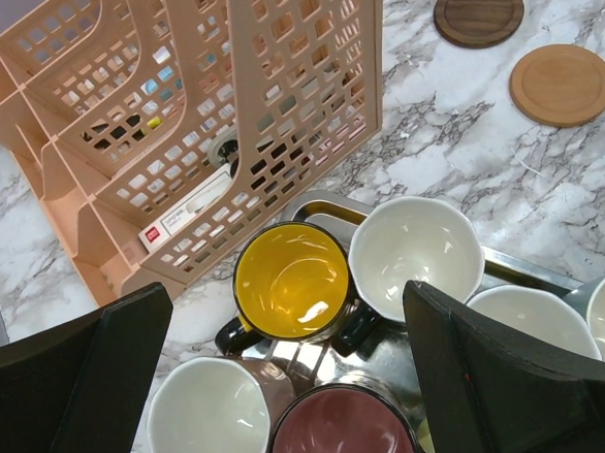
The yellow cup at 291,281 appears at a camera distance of 37 cm.
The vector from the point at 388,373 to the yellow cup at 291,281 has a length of 12 cm.
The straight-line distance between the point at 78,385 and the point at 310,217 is 32 cm.
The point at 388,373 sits 34 cm from the camera.
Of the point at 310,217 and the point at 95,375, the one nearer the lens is the point at 95,375.
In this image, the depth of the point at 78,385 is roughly 9 cm.
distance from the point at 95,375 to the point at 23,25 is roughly 49 cm
